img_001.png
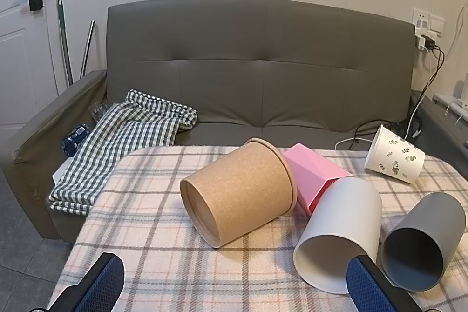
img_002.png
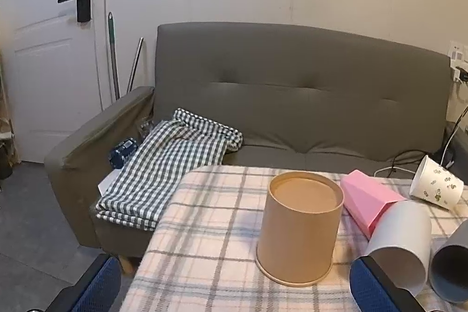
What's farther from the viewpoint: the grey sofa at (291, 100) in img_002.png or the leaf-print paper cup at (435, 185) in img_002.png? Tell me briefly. I'd go with the grey sofa.
